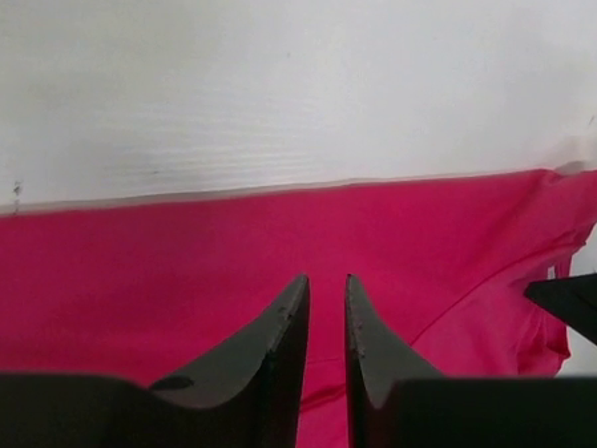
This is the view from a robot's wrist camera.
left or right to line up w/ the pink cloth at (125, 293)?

left

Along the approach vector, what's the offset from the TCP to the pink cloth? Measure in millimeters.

41

